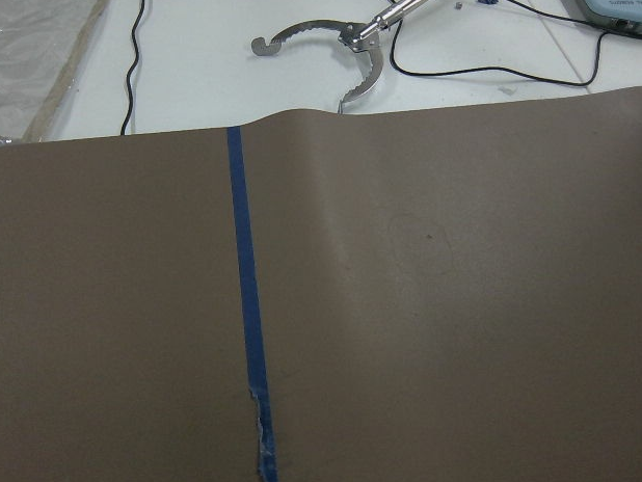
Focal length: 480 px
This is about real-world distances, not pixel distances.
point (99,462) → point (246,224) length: 158 millimetres
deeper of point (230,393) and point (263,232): Point (263,232)
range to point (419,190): 341 millimetres
